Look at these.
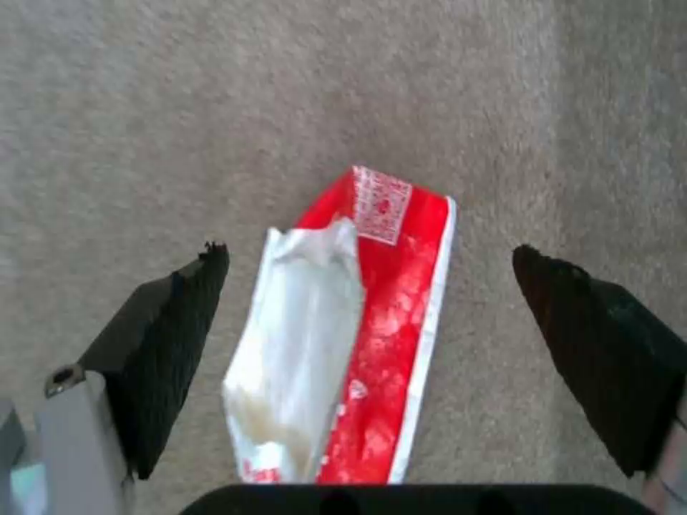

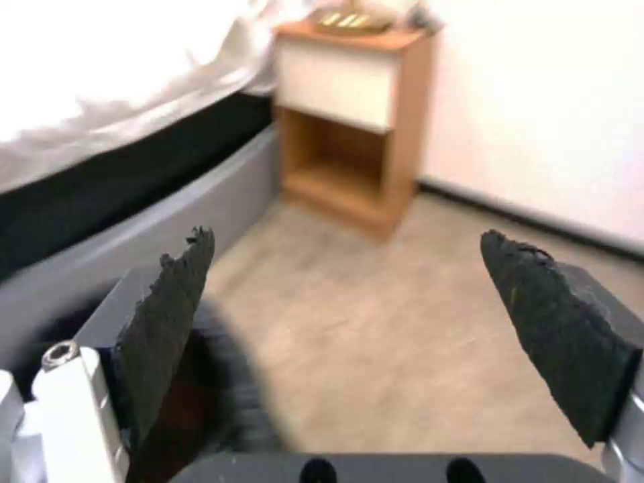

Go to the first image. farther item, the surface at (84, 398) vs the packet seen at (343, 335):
the packet seen at (343, 335)
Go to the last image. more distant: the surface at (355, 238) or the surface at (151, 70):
the surface at (355, 238)
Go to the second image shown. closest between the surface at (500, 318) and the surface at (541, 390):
the surface at (541, 390)
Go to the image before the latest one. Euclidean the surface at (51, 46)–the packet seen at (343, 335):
179mm
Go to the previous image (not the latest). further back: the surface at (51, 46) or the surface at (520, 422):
the surface at (520, 422)
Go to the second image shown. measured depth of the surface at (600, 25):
815mm
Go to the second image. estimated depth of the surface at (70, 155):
612mm
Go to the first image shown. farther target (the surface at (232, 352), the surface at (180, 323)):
the surface at (232, 352)
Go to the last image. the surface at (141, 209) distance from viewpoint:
767mm
